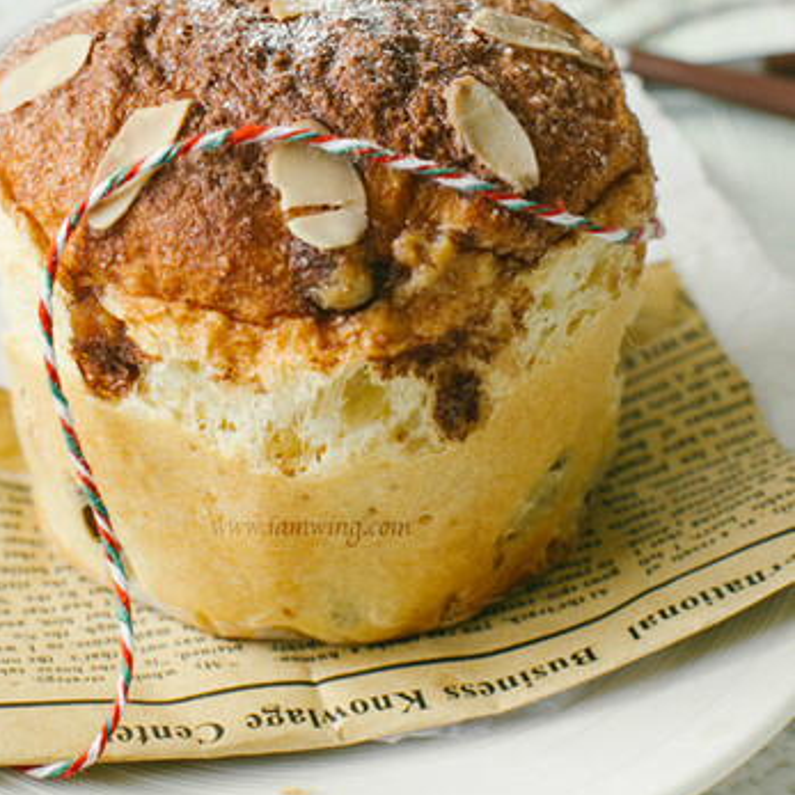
How far into the scene is the striped baker's twine seen at (60,395), counting from the camera? Tell me briefly. 373 mm.
Guess how far the panettone bread is from the lens. Tell me briefly. Close to 366 mm.
